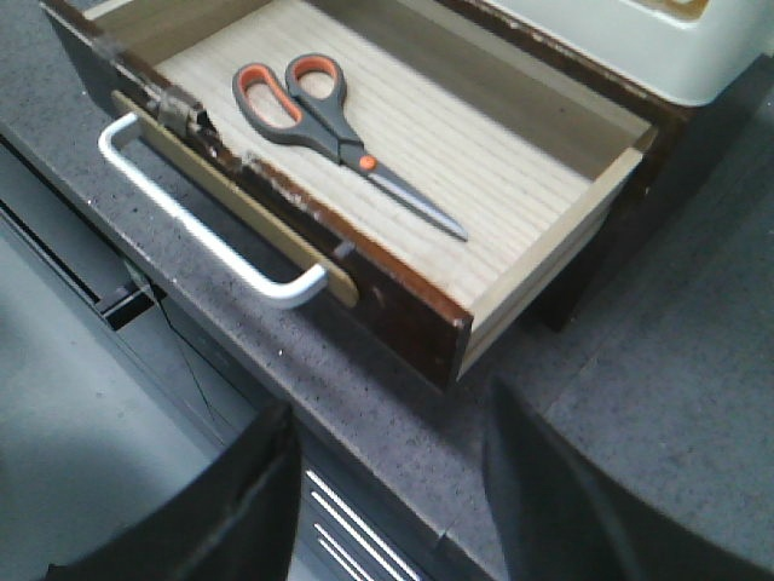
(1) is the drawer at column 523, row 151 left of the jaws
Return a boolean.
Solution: False
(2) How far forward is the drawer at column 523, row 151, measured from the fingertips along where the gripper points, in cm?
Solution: 29.6 centimetres.
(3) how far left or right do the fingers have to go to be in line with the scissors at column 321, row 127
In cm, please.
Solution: Left by 4.5 centimetres.
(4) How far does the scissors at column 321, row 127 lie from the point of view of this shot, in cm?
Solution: 38.3 centimetres.
